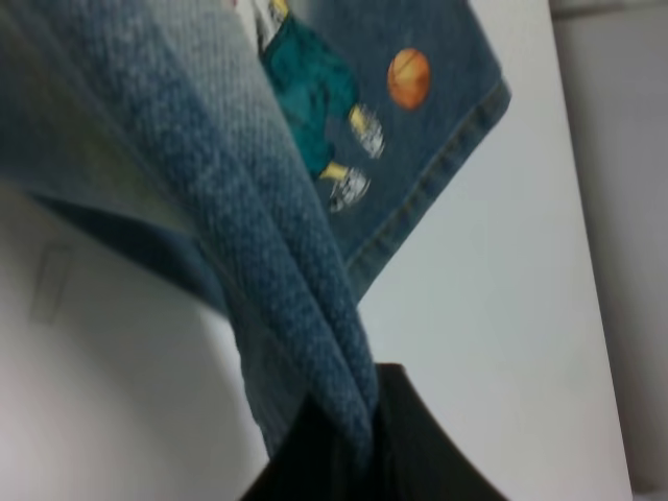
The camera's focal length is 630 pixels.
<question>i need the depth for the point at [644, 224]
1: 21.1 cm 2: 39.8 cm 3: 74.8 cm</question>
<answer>2: 39.8 cm</answer>
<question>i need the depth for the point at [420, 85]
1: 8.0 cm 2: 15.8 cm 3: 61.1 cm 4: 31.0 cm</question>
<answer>4: 31.0 cm</answer>
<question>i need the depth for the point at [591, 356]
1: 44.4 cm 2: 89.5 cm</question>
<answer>1: 44.4 cm</answer>
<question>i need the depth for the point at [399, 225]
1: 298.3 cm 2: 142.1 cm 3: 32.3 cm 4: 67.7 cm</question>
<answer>3: 32.3 cm</answer>
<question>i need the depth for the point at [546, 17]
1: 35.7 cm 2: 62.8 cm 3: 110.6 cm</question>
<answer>1: 35.7 cm</answer>
